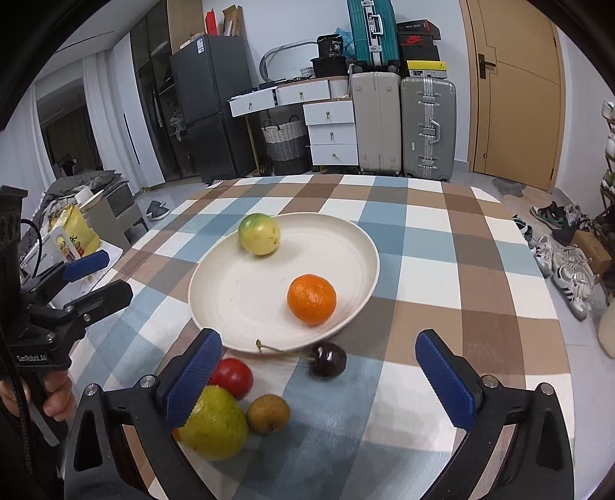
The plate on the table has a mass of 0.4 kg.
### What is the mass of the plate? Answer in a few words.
0.4 kg

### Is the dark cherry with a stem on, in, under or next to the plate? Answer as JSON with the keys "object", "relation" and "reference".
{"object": "dark cherry", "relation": "next to", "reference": "plate"}

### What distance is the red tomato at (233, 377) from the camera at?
About 14.7 cm.

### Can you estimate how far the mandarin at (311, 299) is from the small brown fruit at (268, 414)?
About 9.3 cm.

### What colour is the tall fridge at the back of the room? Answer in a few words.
Dark grey

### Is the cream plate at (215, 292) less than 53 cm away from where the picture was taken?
Yep.

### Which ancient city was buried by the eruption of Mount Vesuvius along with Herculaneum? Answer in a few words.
Pompeii

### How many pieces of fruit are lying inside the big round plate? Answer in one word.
Two

